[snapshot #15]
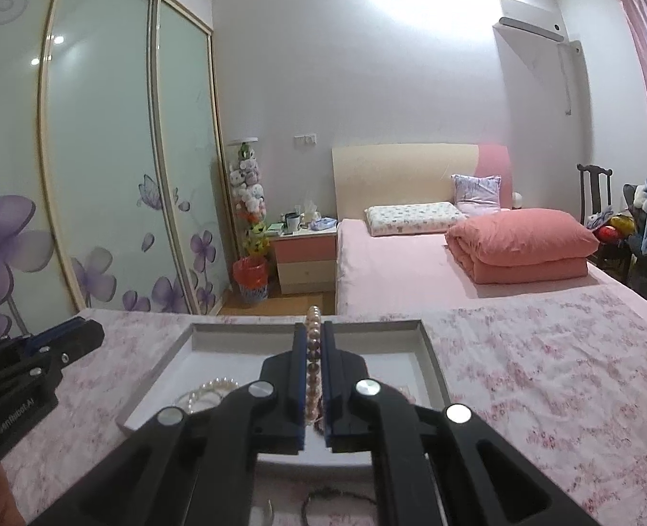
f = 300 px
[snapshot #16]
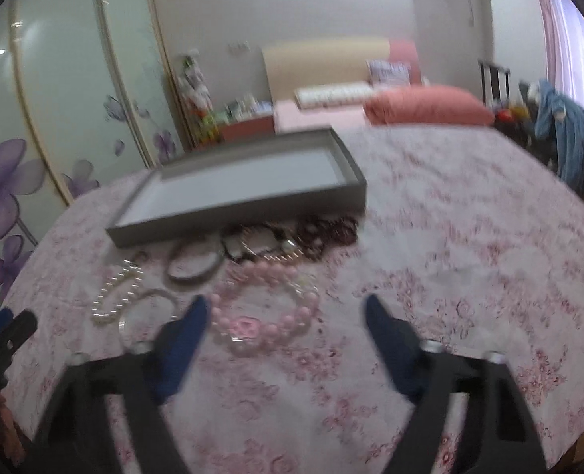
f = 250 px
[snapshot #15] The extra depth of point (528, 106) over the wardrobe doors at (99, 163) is 0.93 m.
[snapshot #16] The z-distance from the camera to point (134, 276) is 0.23 m.
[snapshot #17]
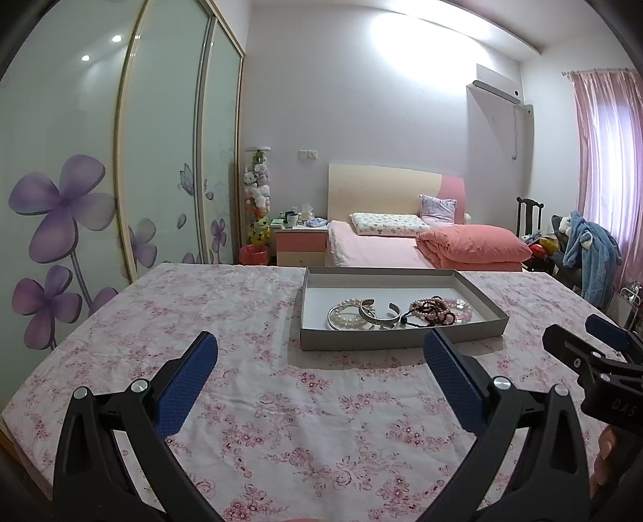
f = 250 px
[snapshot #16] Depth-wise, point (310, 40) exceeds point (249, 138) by 1.29 m.
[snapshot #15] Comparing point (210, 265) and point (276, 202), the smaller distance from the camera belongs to point (210, 265).
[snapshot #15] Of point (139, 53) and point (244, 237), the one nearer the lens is point (139, 53).
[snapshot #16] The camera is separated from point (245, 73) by 1.87 m.
